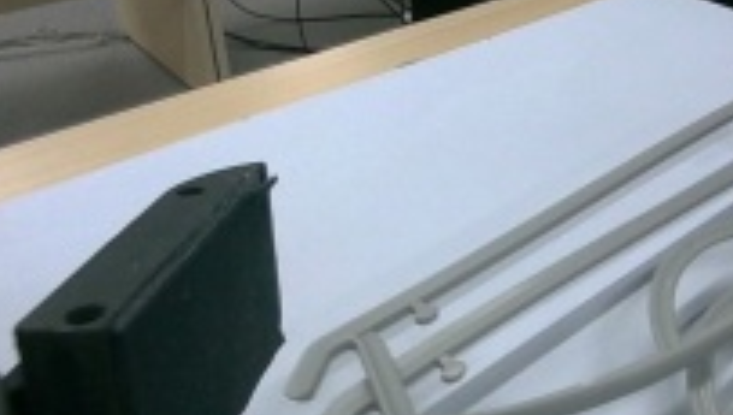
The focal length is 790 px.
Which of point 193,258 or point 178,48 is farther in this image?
point 178,48

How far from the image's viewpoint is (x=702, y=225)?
14.64 inches

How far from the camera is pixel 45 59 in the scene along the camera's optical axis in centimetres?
216.6

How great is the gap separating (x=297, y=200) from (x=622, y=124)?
0.659ft

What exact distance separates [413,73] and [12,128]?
1557 millimetres

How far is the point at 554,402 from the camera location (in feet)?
0.86

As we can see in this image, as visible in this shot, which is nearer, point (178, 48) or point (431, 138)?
point (431, 138)

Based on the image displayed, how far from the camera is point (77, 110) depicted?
192.6cm

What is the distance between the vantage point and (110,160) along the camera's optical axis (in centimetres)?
49.7

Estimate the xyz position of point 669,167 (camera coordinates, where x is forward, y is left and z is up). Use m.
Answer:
(0.421, -0.171, 0.022)

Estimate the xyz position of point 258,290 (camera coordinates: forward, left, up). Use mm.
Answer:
(97, 12, -10)

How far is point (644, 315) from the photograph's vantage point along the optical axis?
332 mm

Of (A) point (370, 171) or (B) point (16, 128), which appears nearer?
(A) point (370, 171)

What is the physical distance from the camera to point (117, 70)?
6.859 ft

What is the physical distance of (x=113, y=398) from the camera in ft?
0.24

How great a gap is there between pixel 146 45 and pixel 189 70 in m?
0.25

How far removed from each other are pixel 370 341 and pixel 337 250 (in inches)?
3.47
